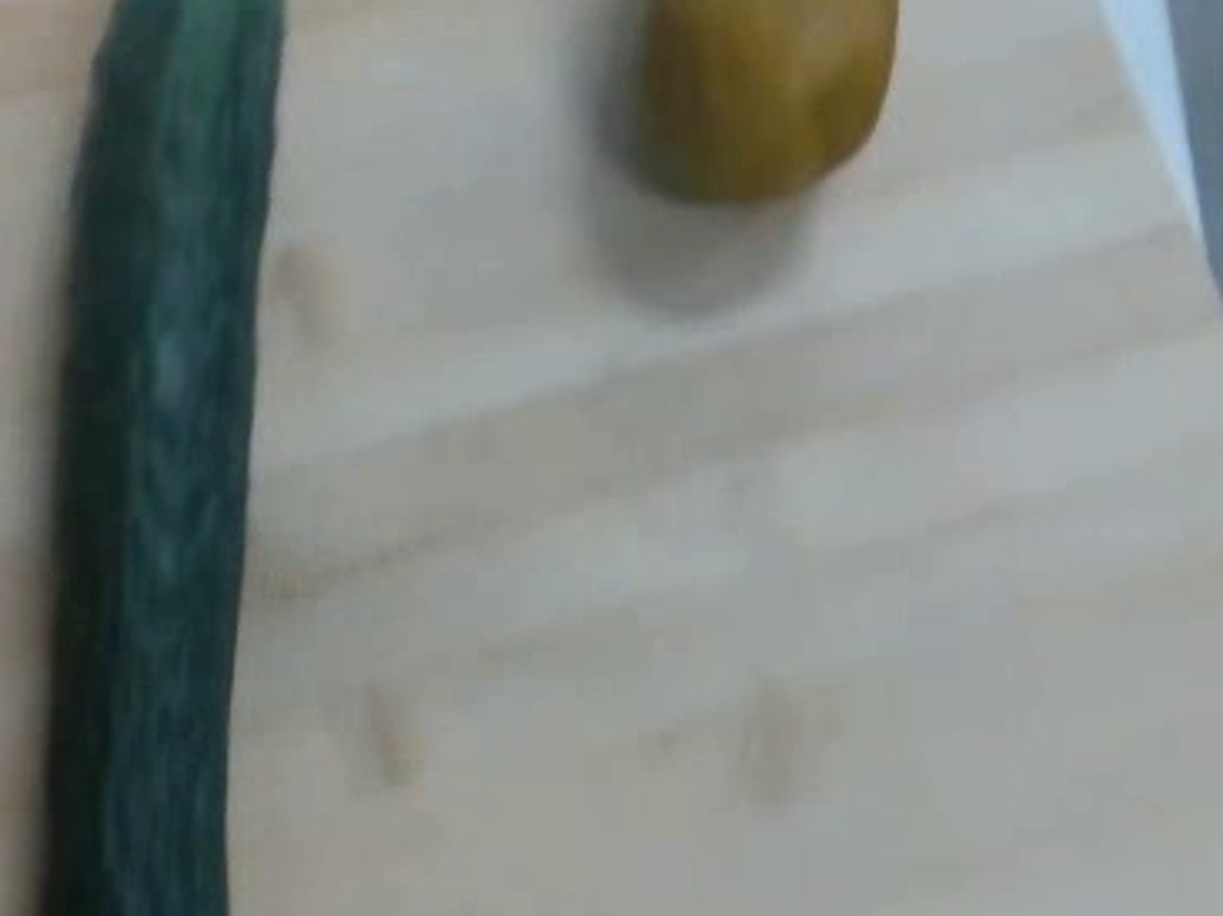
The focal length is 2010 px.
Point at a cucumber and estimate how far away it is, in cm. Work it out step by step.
Pixel: (172, 192)
Endpoints: (55, 552), (242, 560)
Size in the image = sqrt((242 - 55)^2 + (560 - 552)^2) = 187 px
Actual size ≈ 3.5 cm
Distance from the camera = focal length * actual size / size in the image = 2010 * 3.5 / 187 = 37.6 cm
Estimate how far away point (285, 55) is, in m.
0.444
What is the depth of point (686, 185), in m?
0.439
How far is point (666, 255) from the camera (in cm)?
43.5
